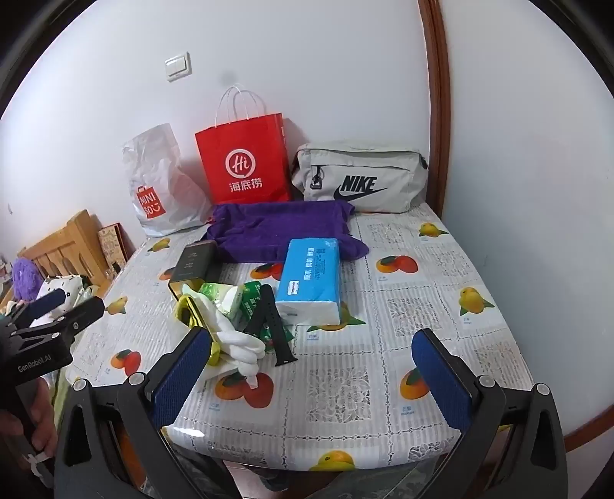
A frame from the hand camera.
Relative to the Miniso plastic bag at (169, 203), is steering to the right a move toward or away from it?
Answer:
away from
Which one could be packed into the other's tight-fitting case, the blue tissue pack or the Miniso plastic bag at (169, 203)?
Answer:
the blue tissue pack
